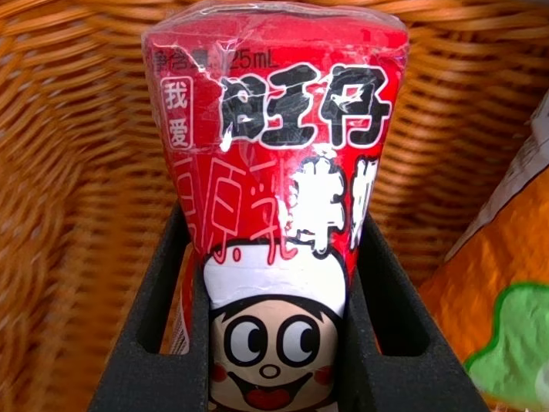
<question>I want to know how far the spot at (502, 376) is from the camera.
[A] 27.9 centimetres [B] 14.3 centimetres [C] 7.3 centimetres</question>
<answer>B</answer>
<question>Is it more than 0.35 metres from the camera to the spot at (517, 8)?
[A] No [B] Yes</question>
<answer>A</answer>
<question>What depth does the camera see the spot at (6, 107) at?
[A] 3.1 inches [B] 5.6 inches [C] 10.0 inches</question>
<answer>B</answer>
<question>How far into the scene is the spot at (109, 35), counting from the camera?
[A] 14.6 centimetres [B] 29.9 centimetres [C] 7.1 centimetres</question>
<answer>A</answer>
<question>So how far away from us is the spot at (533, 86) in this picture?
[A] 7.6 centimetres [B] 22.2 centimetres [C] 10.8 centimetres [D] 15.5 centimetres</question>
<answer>D</answer>
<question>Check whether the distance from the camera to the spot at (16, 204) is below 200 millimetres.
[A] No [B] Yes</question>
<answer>B</answer>
